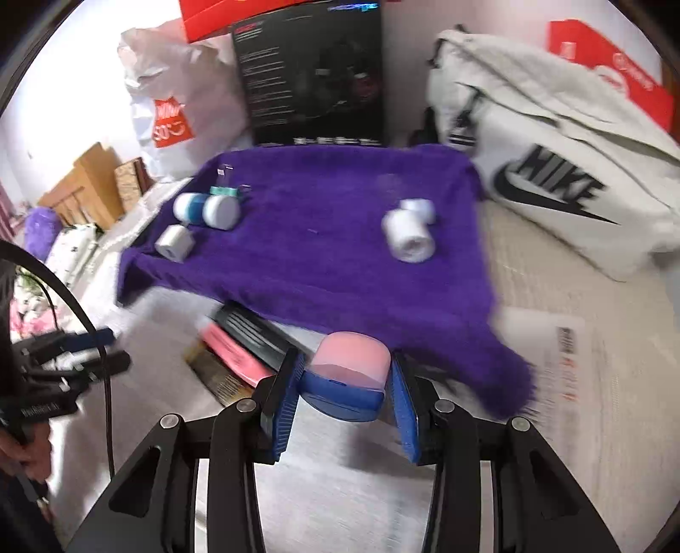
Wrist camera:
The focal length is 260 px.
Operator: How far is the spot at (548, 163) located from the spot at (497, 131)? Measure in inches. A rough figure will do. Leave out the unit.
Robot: 2
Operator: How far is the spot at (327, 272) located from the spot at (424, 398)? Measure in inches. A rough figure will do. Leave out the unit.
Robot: 5
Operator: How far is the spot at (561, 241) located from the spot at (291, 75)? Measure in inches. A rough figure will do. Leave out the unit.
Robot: 16
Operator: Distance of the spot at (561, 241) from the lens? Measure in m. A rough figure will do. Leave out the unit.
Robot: 0.21
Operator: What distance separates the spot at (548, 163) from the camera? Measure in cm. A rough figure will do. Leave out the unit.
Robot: 17
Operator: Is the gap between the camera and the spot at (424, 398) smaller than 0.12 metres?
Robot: yes
